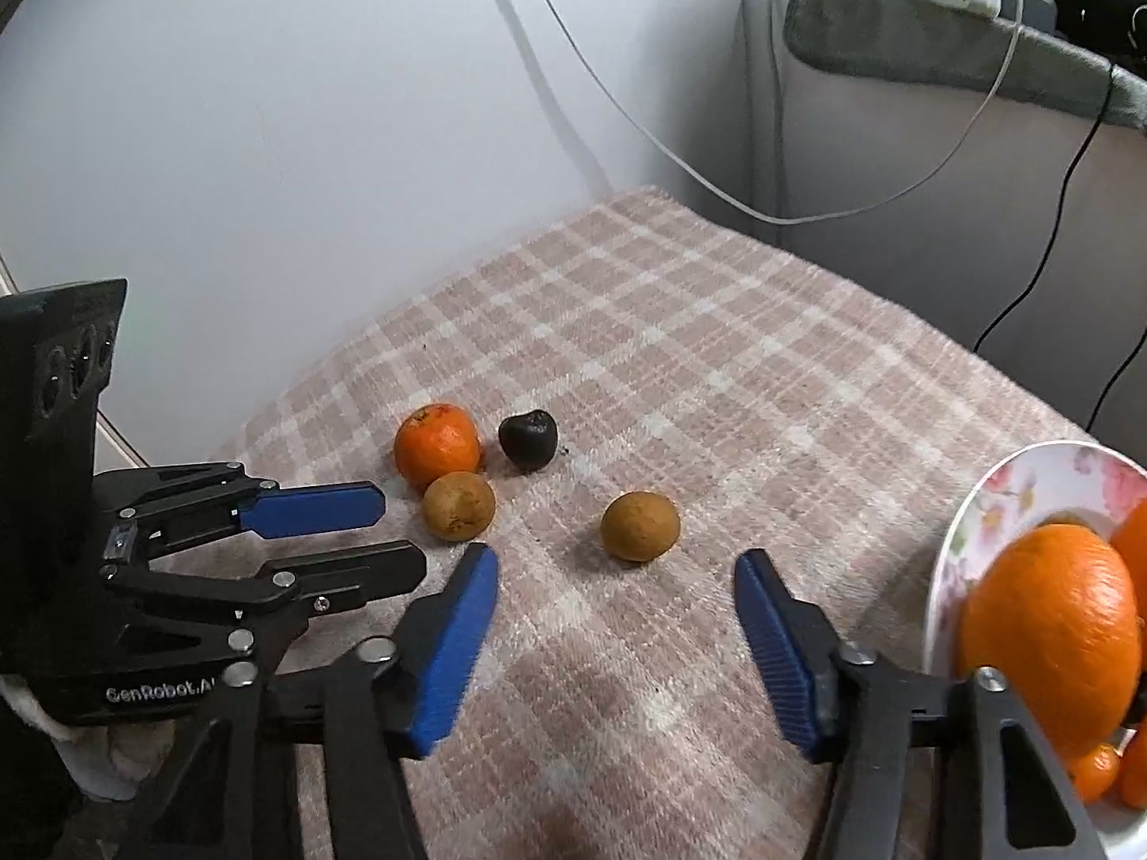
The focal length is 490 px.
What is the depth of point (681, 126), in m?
0.371
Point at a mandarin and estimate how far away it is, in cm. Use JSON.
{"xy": [436, 442], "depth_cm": 19.1}
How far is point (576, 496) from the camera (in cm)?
19.7
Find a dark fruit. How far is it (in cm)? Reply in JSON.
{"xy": [528, 439], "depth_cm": 20.1}
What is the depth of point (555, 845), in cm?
10.8
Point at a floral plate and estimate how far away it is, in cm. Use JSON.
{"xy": [996, 501], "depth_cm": 13.2}
